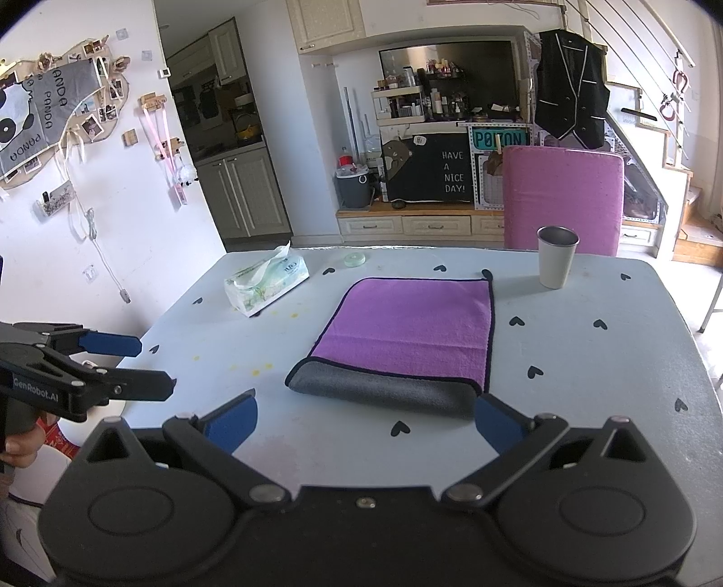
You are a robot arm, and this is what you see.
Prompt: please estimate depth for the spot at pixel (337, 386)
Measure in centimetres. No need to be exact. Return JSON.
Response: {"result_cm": 48}

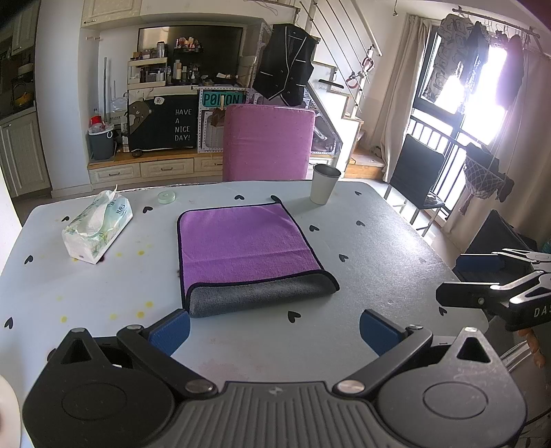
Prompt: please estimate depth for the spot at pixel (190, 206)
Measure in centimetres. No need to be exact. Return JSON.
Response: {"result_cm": 65}

